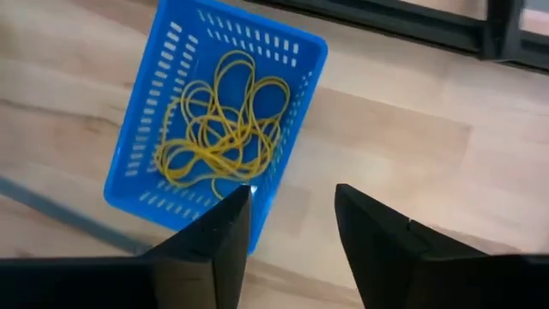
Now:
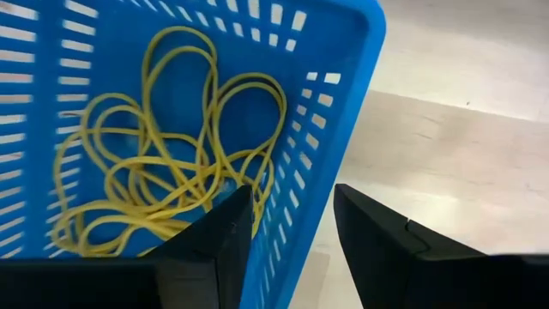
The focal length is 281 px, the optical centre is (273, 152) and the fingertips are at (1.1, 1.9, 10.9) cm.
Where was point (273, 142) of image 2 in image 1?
[281, 115]
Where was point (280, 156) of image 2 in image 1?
[284, 122]
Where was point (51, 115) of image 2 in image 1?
[170, 88]
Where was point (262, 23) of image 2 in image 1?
[280, 50]
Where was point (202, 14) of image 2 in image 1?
[251, 44]
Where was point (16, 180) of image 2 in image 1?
[148, 123]
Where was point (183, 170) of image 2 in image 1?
[230, 125]
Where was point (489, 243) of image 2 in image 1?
[412, 191]
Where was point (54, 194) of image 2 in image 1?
[161, 132]
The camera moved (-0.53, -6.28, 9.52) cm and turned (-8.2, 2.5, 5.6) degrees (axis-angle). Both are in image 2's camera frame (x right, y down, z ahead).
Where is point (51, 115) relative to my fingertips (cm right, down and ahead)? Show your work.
In image 1: (170, 88)
Lens distortion: small
With the camera's turn undone = (170, 88) rotated by (8.2, -2.5, -5.6) degrees = (143, 54)
Disparity in x = 143 − 51 = 92 px
Pixels from centre = 143 − 273 = -130 px
Depth = (focal length × move right − pixels from centre × move ahead) / disparity = (281 × (-0.53) − (-130) × 9.52) / 92 = (-148.93 − (-1237.6)) / 92 = 1088.67 / 92 = 11.8 cm
Right of the camera = (x − centre x) × depth / focal length = (51 − 273) × 11.8 / 281 = -9.3 cm
Down from the camera = (y − centre y) × depth / focal length = (115 − 152) × 11.8 / 281 = -1.6 cm
From the fingertips = (right, down, depth) − fingertips = (-9.3, -1.6, 11.8) − (1.1, 1.9, 10.9) = (-10.4, -3.5, 0.9) cm
Is that point where the fingertips would close? no
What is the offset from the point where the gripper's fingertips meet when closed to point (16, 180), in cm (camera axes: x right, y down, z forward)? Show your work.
In image 1: (148, 123)
Lens distortion: small
With the camera's turn undone = (148, 123) rotated by (8.2, -2.5, -5.6) degrees = (126, 94)
Disparity in x = 126 − 16 = 110 px
Pixels from centre = 126 − 273 = -147 px
Depth = (focal length × move right − pixels from centre × move ahead) / disparity = (281 × (-0.53) − (-147) × 9.52) / 110 = (-148.93 − (-1399.44)) / 110 = 1250.51 / 110 = 11.4 cm
Right of the camera ≈ -10.6 cm
Down from the camera ≈ 1.2 cm
From the fingertips = (right, down, depth) − fingertips = (-10.6, 1.2, 11.4) − (1.1, 1.9, 10.9) = (-11.7, -0.7, 0.5) cm
Is that point where the fingertips would close? no
